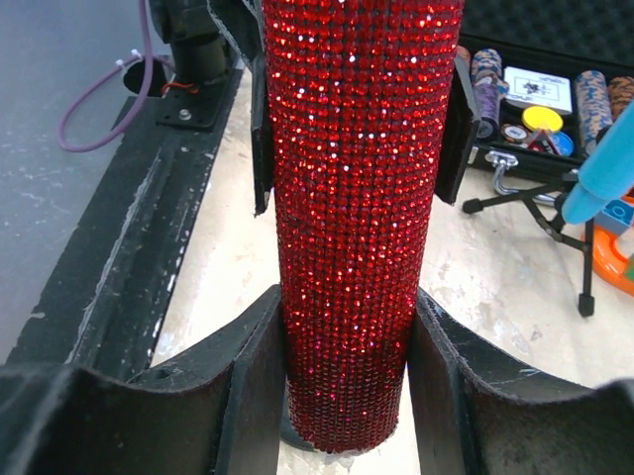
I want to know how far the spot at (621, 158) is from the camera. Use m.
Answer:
0.244 m.
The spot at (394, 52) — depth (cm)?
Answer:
7.5 cm.
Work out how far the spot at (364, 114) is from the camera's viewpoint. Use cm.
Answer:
8.0 cm.
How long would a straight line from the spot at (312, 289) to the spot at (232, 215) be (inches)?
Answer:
14.9 in.
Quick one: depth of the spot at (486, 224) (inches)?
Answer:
18.3 in.
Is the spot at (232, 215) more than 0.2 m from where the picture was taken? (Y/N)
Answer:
Y.
